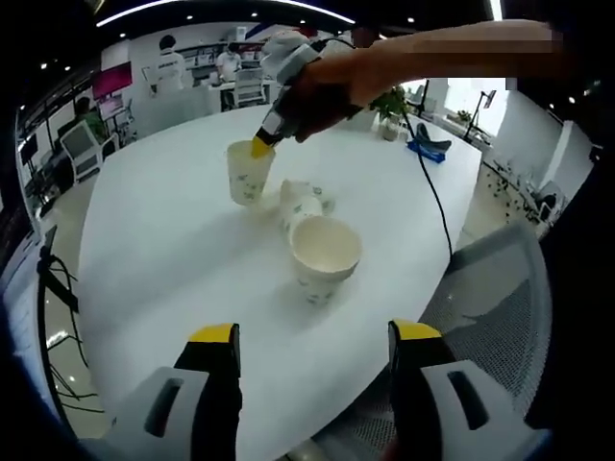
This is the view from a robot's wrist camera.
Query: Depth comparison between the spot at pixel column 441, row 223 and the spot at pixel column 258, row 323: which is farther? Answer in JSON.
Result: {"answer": "spot at pixel column 441, row 223"}
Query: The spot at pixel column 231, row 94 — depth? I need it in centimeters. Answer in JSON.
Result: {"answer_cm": 228.2}
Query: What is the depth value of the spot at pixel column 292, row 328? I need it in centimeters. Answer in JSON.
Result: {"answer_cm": 22.9}
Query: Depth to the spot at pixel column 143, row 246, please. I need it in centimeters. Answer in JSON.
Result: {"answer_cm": 27.7}
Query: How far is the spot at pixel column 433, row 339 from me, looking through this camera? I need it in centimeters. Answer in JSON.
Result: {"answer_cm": 7.6}
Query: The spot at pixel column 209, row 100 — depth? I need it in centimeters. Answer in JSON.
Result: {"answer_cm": 82.5}
